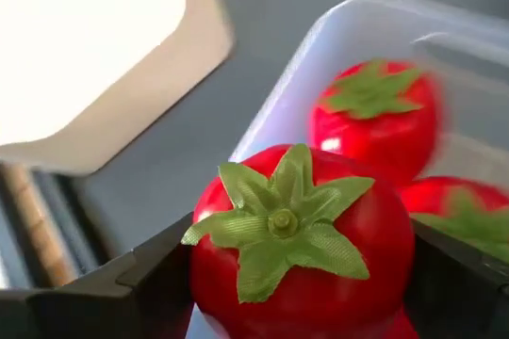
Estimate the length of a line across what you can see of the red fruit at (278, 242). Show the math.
Real span ≈ 5.8 cm
Opposite edges: (187, 242), (413, 242)
Apparent span = 413 - 187 = 226 px
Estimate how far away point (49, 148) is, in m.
0.212
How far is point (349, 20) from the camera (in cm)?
23.3
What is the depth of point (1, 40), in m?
0.265
